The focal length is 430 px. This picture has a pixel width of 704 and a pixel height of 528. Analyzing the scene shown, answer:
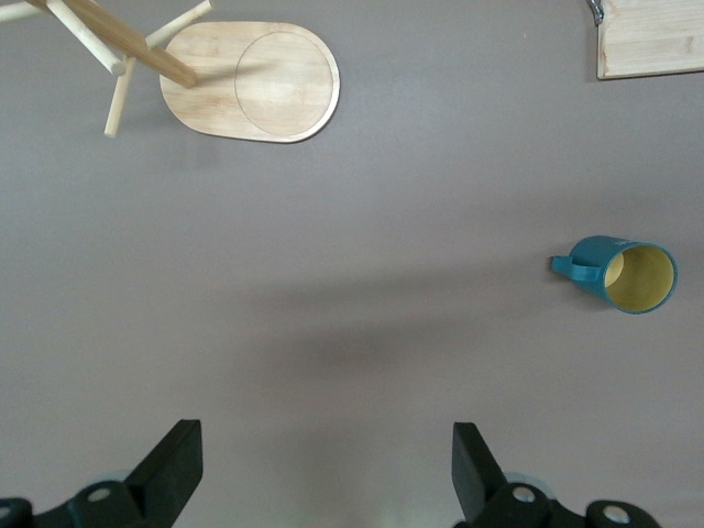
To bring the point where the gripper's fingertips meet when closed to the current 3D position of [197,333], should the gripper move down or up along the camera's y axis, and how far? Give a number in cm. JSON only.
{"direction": "down", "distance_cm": 2.8}

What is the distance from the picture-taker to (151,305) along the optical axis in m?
0.584

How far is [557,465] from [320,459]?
1.140ft

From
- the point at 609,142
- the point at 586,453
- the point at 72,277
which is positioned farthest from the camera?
the point at 586,453

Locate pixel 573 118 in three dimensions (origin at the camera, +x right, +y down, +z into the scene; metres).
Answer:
(0.271, -0.187, 0.524)

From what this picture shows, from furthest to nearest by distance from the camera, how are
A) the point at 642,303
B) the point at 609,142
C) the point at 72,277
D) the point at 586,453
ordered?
1. the point at 586,453
2. the point at 72,277
3. the point at 609,142
4. the point at 642,303

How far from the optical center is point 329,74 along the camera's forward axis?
51.2 cm

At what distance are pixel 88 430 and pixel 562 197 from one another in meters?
0.743

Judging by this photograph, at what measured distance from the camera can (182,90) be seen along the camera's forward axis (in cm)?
52.2

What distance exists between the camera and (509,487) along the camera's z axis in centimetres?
10.7

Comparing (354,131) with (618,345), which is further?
(618,345)

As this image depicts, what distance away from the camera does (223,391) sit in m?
0.607

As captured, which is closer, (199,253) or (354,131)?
(354,131)

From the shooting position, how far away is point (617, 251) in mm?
469

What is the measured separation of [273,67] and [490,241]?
34.8 centimetres

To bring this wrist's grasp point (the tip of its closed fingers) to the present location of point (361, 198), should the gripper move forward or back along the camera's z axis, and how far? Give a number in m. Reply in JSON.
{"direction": "forward", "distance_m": 0.385}

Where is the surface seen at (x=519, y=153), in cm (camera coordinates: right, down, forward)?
(20.7, -14.5, 53.4)

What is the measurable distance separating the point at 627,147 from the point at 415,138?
0.267 meters

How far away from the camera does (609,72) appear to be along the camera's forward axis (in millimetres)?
498

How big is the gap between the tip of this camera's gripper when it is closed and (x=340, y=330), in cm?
42.2

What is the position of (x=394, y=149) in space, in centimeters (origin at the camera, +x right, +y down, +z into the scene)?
(4.9, -15.1, 53.6)

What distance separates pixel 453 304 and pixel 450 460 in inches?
9.38

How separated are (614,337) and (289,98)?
0.534 meters

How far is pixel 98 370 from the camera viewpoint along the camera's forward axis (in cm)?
60.5

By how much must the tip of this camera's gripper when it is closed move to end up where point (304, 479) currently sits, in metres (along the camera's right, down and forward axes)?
(-0.066, 0.252, 0.469)

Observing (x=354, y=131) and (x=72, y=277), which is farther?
(x=72, y=277)

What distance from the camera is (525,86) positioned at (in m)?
0.518
